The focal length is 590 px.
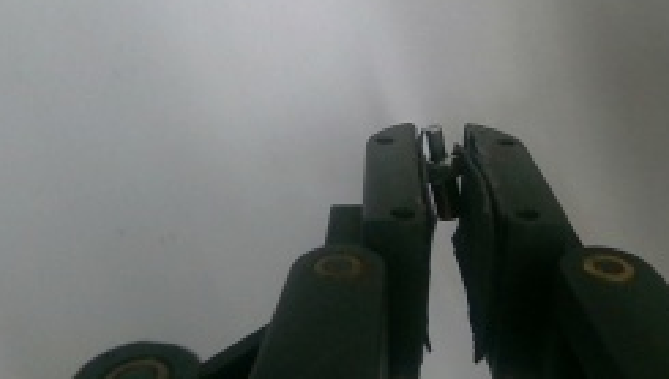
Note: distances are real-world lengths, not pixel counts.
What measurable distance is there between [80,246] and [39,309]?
19mm

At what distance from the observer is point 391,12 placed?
0.406 feet

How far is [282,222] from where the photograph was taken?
135 millimetres

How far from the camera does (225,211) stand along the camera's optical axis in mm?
136

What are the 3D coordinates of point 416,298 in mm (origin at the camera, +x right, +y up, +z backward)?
(11, -15, -79)

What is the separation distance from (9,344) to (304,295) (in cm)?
10.8

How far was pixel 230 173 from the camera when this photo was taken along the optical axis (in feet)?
0.438

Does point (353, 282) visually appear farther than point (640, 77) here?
No

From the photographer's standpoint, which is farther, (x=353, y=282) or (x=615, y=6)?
(x=615, y=6)

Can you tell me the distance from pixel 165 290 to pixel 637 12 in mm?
122

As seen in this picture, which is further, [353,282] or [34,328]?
[34,328]

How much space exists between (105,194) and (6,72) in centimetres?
3.3

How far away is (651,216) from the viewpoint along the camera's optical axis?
130 millimetres

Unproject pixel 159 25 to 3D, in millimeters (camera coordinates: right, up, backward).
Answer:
(-37, 35, -128)

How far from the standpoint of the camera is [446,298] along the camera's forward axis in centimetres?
13.5

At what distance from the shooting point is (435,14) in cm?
12.3

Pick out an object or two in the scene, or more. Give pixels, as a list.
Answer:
- tiny screw [438,167]

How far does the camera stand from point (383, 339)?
65mm
